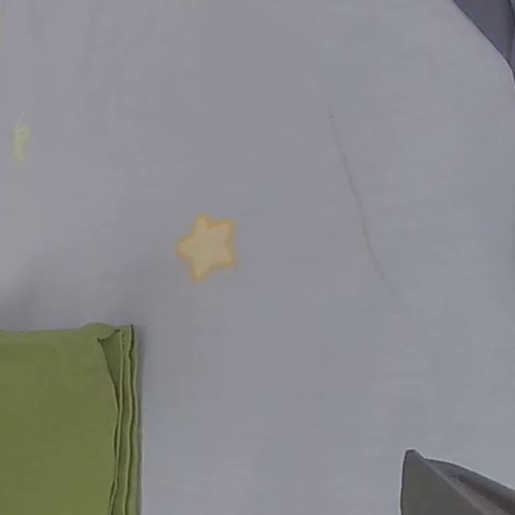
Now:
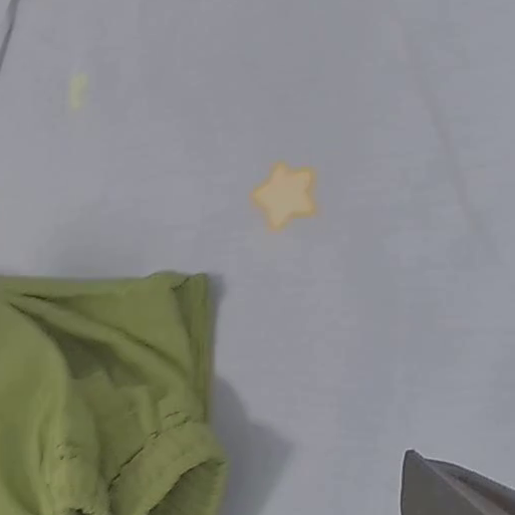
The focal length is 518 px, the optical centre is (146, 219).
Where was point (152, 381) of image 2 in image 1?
[83, 430]
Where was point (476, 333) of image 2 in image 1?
[383, 378]
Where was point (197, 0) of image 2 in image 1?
[130, 52]
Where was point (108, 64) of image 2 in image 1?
[49, 116]
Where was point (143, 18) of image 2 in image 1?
[81, 70]
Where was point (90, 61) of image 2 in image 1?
[33, 113]
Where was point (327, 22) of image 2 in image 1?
[248, 74]
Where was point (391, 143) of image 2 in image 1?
[304, 193]
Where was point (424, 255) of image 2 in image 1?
[333, 303]
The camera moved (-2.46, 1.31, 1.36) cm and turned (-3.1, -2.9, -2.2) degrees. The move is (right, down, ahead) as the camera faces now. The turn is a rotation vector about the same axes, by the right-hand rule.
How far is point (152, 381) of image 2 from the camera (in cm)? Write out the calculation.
Same point in image 1: (83, 430)
Lens distortion: too large to triangulate
Estimated depth ≈ 24.4 cm
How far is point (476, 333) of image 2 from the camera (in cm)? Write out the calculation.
Same point in image 1: (383, 378)
Lens distortion: too large to triangulate
Estimated depth ≈ 17.6 cm
